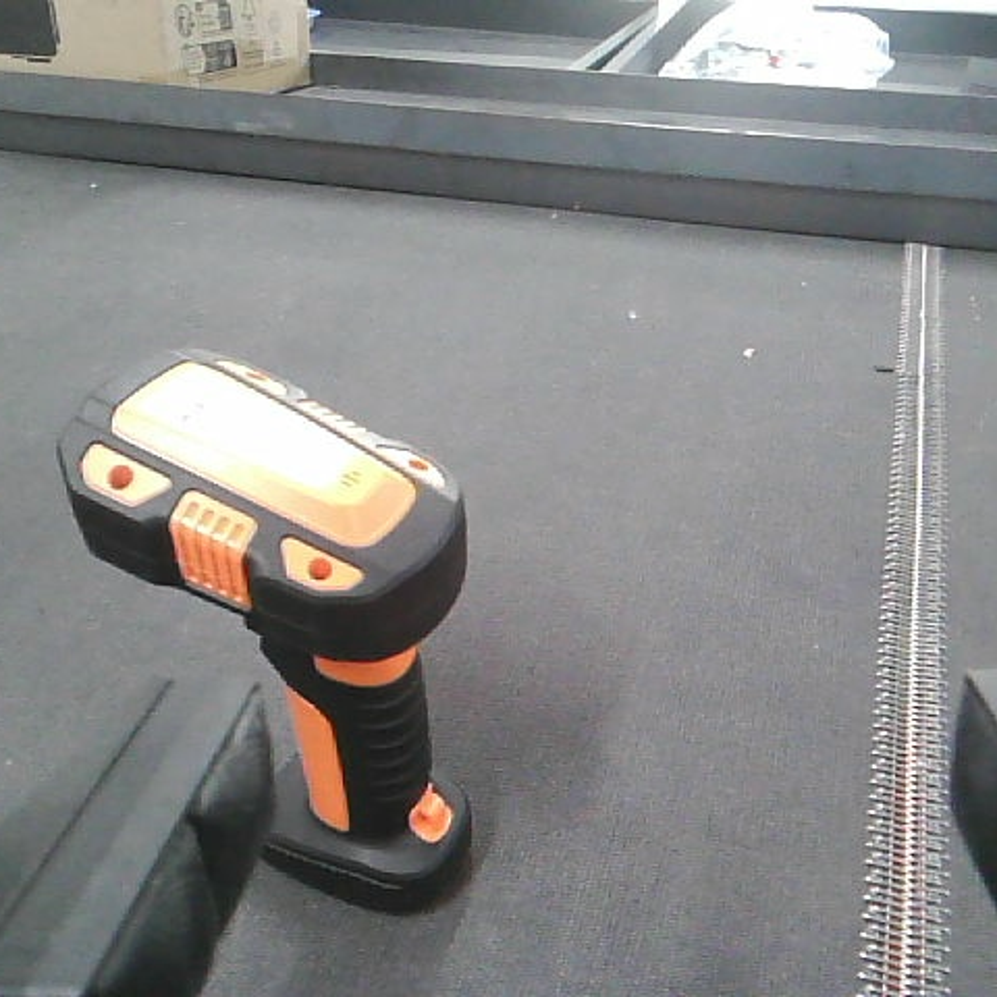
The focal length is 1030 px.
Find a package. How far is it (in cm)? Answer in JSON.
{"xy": [794, 42], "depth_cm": 144.2}
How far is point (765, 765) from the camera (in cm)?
40.9
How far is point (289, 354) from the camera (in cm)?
68.6
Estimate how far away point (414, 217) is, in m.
0.879
